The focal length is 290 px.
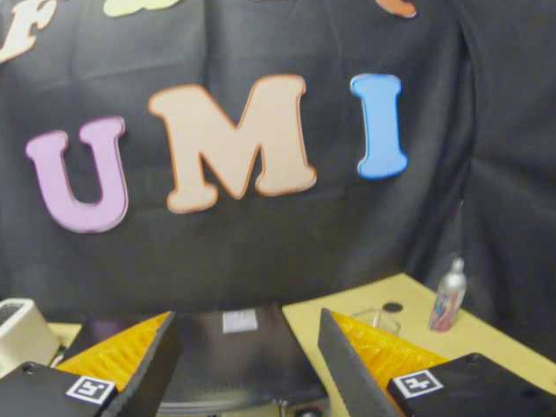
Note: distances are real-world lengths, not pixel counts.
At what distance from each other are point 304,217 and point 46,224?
2.199ft

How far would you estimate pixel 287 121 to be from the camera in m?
0.629

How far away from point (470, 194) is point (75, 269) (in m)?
1.266

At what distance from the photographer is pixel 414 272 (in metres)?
0.859

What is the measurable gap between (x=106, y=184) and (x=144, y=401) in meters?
0.629

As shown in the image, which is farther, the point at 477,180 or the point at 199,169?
the point at 477,180

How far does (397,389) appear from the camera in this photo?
0.212 ft

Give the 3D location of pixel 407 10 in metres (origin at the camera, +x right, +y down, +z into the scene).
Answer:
(0.433, -0.709, 0.623)

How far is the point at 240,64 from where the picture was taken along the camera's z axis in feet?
1.896

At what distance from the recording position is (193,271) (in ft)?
2.216

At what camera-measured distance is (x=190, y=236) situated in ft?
2.141

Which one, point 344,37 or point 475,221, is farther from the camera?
point 475,221

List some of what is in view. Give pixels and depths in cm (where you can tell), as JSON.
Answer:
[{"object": "red label", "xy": [448, 302], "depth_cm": 49.1}, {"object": "clear glass dish", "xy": [374, 318]}]

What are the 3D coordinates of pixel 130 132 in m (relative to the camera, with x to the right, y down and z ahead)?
(-0.325, -0.195, 0.560)

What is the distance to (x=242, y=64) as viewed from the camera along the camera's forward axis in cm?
57.9

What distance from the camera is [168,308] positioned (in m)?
0.684

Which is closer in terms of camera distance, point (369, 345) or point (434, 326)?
point (369, 345)

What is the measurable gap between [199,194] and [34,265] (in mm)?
546
